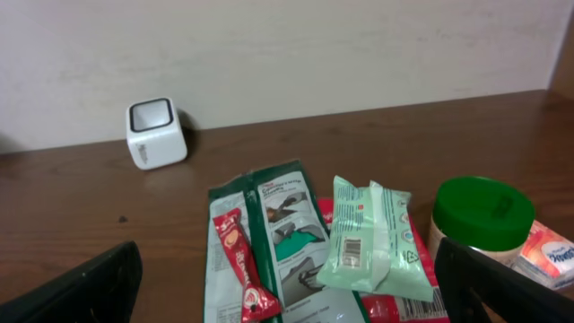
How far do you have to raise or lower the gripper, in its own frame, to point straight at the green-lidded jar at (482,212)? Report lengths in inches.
The gripper's vertical error to the green-lidded jar at (482,212), expressed in its own frame, is 2.2 inches down.
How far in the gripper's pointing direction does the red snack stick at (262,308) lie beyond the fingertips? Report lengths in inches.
Something like 3.4 inches.
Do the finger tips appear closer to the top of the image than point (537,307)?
Yes.
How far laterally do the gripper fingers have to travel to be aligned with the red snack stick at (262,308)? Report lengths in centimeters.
Roughly 1.8 centimeters to the left for the red snack stick at (262,308).
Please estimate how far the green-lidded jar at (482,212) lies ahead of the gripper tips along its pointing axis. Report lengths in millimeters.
It's 113 millimeters.
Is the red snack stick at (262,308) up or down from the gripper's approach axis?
In gripper coordinates, pointing straight at the red snack stick at (262,308) requires the gripper to move down.
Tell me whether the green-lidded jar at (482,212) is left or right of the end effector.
Right, as far as I can tell.
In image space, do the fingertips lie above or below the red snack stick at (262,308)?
In the photo, the fingertips are above the red snack stick at (262,308).
